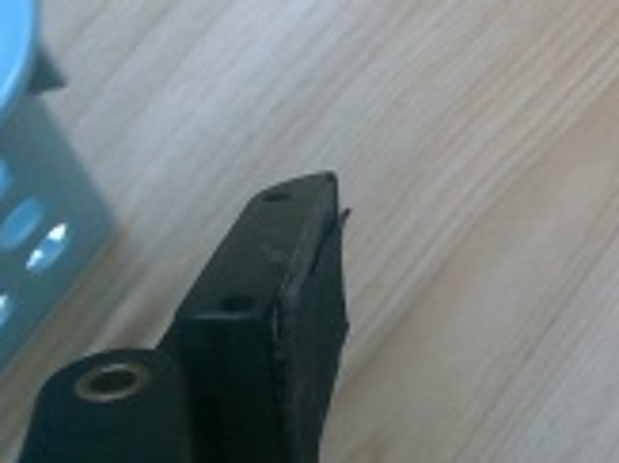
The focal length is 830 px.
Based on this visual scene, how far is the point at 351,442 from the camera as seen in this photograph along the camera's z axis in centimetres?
16.0

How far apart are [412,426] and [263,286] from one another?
0.282 ft

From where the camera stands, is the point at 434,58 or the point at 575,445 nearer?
the point at 575,445

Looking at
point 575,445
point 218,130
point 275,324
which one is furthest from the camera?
point 218,130

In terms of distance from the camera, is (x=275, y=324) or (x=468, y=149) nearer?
(x=275, y=324)

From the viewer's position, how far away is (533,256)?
0.556ft

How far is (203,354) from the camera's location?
8.1cm

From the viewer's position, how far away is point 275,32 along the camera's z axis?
7.36 inches

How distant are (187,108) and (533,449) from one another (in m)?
0.101

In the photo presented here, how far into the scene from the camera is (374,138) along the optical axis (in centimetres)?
17.9

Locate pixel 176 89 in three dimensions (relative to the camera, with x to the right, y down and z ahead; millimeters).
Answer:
(-27, -30, 183)

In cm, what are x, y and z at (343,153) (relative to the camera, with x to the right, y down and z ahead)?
(0.8, -1.7, 17.8)

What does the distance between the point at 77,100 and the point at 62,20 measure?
1.9 centimetres

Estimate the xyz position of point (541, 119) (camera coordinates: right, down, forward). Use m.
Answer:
(0.052, -0.025, 0.179)

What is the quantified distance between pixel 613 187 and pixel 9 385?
12.8 cm

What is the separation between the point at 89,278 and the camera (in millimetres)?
171

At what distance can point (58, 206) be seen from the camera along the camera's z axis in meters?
0.146

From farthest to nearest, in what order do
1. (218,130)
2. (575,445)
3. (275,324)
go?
(218,130), (575,445), (275,324)

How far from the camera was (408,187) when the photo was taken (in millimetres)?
175

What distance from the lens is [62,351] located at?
0.167m

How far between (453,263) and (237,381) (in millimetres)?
97
